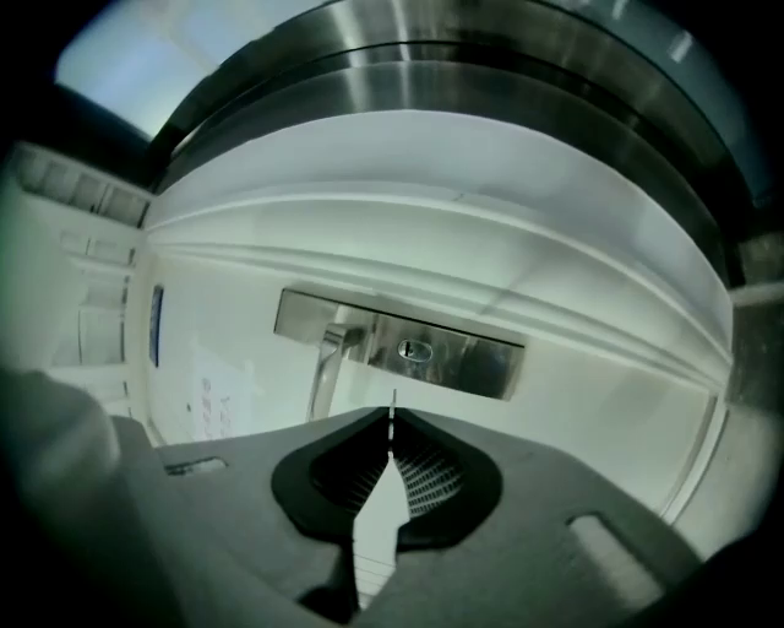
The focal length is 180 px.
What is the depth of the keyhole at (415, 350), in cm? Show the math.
Physical span ≈ 3.7 cm
Edges: (398, 345), (432, 356)
Apparent span = sqrt((432 - 398)^2 + (356 - 345)^2) = 36 px
Distance = focal length * physical span / apparent span = 180 * 3.7 / 36 = 18.5 cm
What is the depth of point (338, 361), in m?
0.16
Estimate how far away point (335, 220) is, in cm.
17.6
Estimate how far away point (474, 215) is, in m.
0.14
